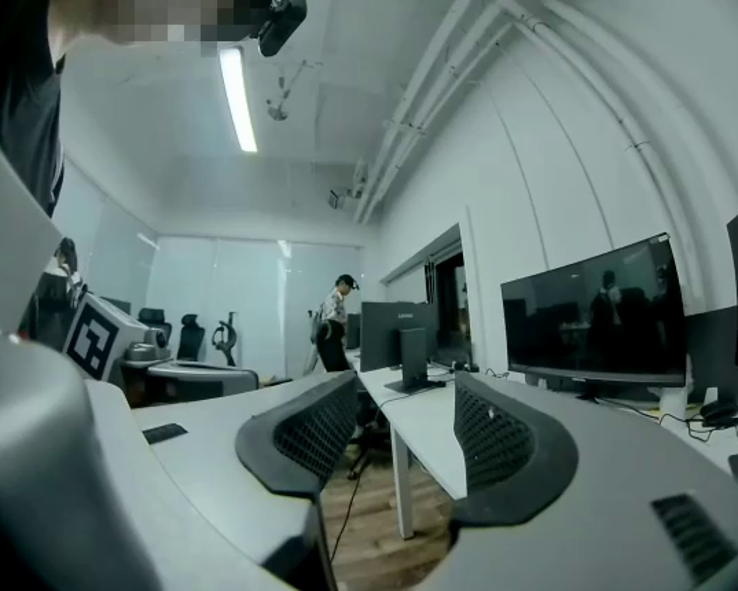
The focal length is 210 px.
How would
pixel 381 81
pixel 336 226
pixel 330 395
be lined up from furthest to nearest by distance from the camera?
pixel 336 226 > pixel 381 81 > pixel 330 395

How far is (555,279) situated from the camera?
50.5 centimetres

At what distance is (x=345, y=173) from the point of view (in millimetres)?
3488

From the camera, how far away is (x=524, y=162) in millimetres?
766

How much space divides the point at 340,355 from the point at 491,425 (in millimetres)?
1741

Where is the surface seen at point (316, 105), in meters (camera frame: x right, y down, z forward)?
(-0.749, -2.352, 1.990)

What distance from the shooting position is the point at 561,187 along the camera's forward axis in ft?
1.957

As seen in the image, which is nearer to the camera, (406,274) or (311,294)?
(406,274)

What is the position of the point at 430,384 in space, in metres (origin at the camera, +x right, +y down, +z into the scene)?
(0.299, 0.452, 0.984)

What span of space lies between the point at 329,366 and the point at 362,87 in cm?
285.1

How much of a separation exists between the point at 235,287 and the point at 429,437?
11.292 feet

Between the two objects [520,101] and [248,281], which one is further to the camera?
[248,281]

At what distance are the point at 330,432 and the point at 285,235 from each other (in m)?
3.630

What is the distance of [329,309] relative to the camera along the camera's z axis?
2.402 m

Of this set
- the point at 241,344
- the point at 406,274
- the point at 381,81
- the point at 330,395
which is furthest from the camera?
the point at 241,344

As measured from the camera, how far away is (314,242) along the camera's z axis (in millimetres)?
3351

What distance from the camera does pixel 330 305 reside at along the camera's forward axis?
7.990 feet

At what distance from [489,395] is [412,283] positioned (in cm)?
250.9

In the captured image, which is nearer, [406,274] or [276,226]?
[406,274]

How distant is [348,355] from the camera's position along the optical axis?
2.233m

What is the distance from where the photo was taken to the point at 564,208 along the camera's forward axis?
601mm

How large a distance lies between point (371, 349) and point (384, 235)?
2630mm

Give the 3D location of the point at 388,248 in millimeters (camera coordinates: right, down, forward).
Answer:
(282, -709, 3036)
